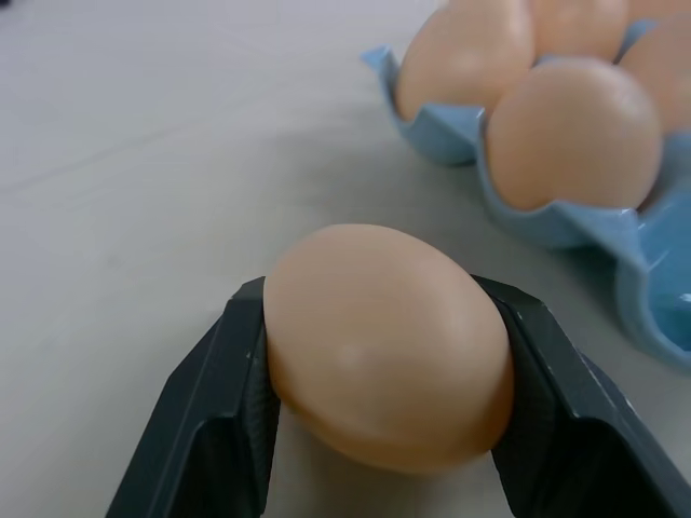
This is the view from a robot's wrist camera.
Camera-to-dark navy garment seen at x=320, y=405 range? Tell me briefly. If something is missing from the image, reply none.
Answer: none
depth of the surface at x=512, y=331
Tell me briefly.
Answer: 7.1cm from the camera.
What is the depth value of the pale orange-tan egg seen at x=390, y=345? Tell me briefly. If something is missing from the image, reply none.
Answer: About 6.6cm from the camera.
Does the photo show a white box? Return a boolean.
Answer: False
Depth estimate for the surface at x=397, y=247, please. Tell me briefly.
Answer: About 7.8cm.
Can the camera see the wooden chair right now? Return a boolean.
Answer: False
